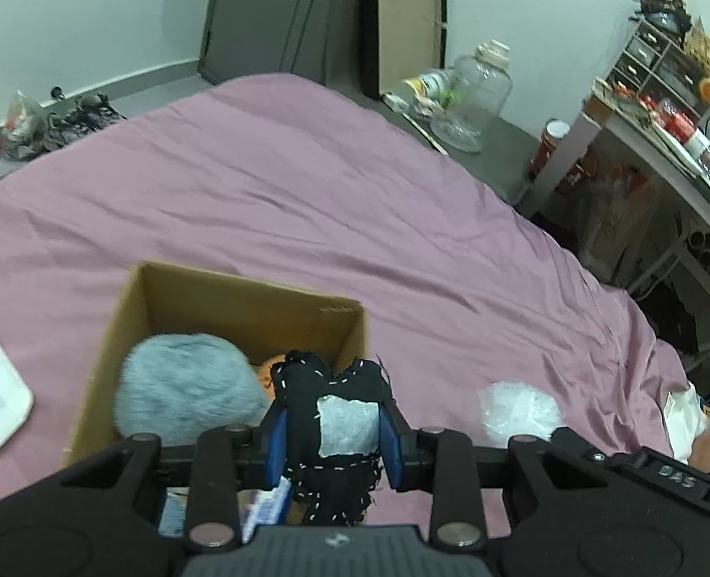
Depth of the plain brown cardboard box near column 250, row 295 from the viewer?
25.8 centimeters
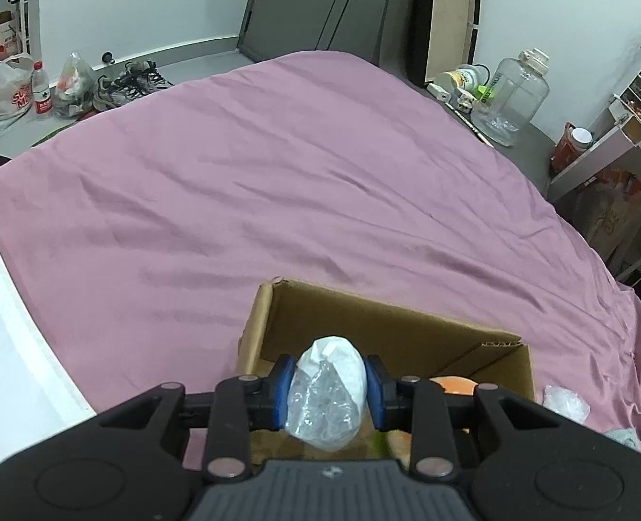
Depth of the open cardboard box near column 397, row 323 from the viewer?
17.2 centimeters
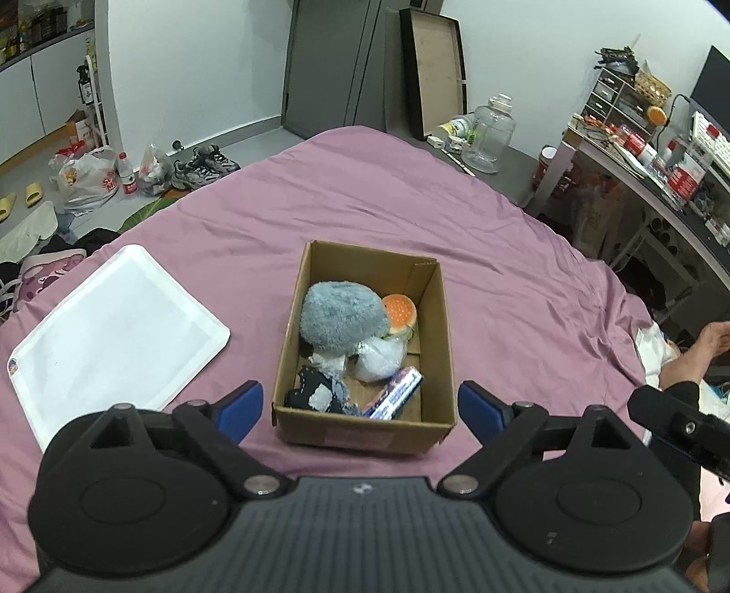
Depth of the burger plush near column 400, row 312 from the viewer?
39.1 centimeters
